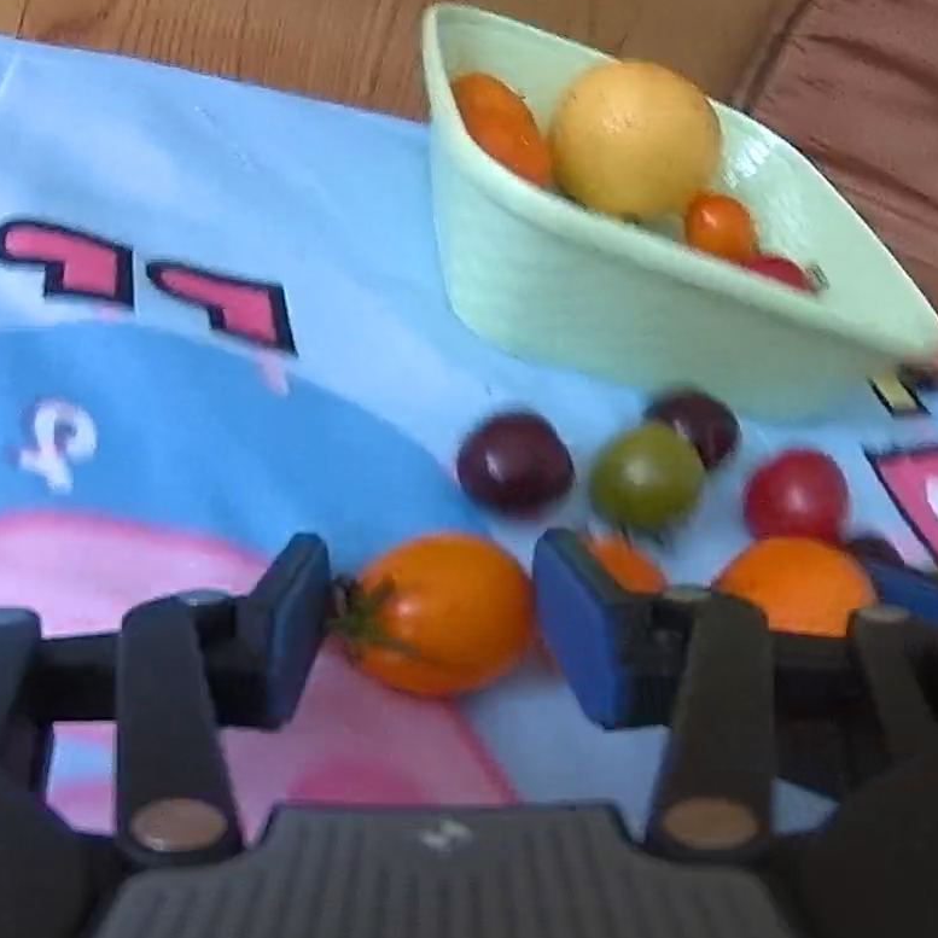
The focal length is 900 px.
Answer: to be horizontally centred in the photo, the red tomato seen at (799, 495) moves left.
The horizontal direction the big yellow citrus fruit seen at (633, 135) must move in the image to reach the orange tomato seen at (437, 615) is left.
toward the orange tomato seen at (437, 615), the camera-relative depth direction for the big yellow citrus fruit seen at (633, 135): closer
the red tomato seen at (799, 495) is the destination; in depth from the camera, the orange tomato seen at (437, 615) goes farther
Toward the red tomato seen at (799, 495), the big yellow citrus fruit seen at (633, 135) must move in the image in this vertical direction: down.
